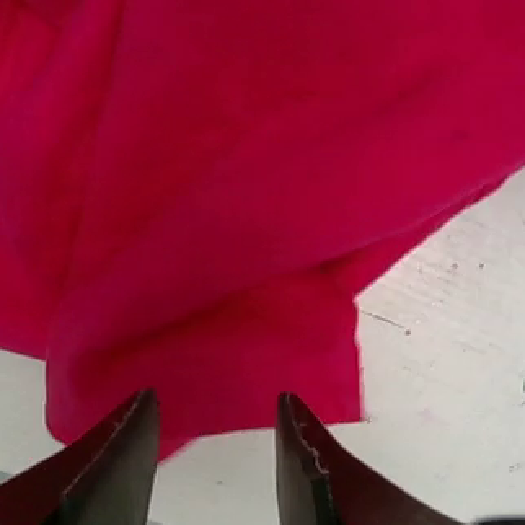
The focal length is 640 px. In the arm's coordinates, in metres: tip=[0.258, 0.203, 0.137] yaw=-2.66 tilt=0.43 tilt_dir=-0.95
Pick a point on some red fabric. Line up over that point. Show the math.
Red fabric: pixel (152, 147)
Going straight down, the gripper lands at: (237, 290)
Error right in the image ~ -0.027 m
Error up in the image ~ 0.046 m
Image right, in the arm's axes = (cos(yaw), sin(yaw)) = (cos(-2.66), sin(-2.66)) = (-0.886, -0.463)
Image up, in the arm's axes = (-sin(yaw), cos(yaw)) = (0.463, -0.886)
Move = error right * image right + error up * image up = -0.027 * (-0.886, -0.463) + 0.046 * (0.463, -0.886) = (0.045, -0.028) m
New position = tip + move = (0.258, 0.203) + (0.045, -0.028) = (0.303, 0.175) m
Distance to move = sqrt(0.045**2 + (-0.028)**2) = 0.053 m
Lined up already (within 0.02 m)? 0.053 >= 0.02, so no
